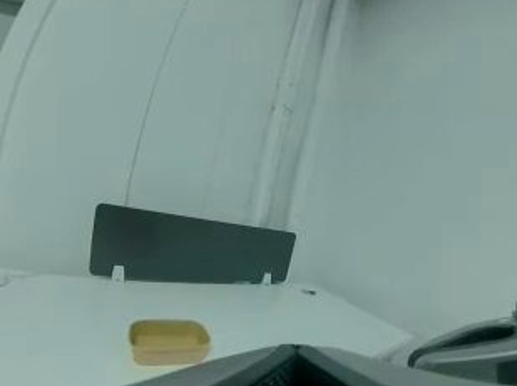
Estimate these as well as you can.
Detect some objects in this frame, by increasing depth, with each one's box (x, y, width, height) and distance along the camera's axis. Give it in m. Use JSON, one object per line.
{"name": "yellow rectangular bowl", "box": [129, 319, 82, 47], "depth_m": 0.492}
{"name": "black desk divider", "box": [90, 204, 206, 80], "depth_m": 0.760}

